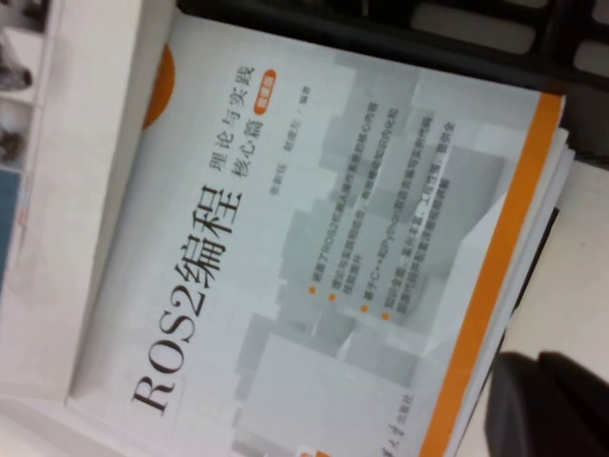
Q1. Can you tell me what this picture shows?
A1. A tilted close-up shows a pale grey and white ROS2 programming book with Chinese text and an orange stripe, partly covered by a white bar-like object, with dark slotted plastic at the top and a blurry dark object at the lower right.

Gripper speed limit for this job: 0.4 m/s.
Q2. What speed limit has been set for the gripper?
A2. The gripper speed limit is 0.4 m/s.

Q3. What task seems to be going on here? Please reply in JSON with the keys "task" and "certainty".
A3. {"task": "possibly approaching or handling a book", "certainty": "low"}

Q4. Give the 3D distance separating the orange-edged book at pixel (x=314, y=258) and the surface at (x=180, y=341). Round it.
A4. 7 cm

Q5. The surface at (x=605, y=159) or the surface at (x=370, y=286), farther from camera?
A5. the surface at (x=605, y=159)

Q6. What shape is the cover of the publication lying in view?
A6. It looks rectangular.

